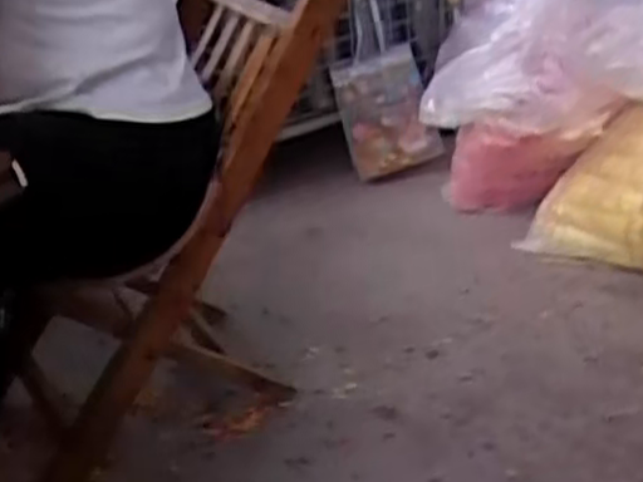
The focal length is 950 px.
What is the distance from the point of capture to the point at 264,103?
1159mm

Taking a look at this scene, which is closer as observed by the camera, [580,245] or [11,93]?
[11,93]

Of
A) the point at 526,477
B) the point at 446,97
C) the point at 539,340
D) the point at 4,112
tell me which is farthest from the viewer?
the point at 446,97

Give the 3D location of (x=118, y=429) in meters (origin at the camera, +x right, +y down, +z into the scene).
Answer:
(-0.263, 0.245, 1.248)

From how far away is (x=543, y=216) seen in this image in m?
1.60

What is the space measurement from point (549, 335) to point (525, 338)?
1.45 inches

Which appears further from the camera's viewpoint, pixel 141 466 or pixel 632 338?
pixel 632 338

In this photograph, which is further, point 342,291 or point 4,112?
point 342,291

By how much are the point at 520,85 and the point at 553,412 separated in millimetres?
531

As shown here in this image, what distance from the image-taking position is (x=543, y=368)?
4.493 ft

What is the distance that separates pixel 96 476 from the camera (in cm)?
123.9

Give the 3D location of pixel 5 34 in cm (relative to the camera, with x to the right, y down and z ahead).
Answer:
(-31.2, -20.5, 95.1)

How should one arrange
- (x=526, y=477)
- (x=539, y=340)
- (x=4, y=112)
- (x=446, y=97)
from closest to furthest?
(x=4, y=112) → (x=526, y=477) → (x=539, y=340) → (x=446, y=97)

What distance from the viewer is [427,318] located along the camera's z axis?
4.872 ft

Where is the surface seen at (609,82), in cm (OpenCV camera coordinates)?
(43.1, -23.8, 140.3)

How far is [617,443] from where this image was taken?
1257mm

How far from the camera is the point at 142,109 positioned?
1053 mm

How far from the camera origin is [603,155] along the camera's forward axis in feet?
5.12

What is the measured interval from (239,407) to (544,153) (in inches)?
26.30

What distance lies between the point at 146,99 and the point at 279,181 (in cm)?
69.5

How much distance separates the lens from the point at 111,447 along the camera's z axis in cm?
124.8

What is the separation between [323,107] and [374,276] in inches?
13.78

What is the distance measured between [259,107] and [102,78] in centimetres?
21.5
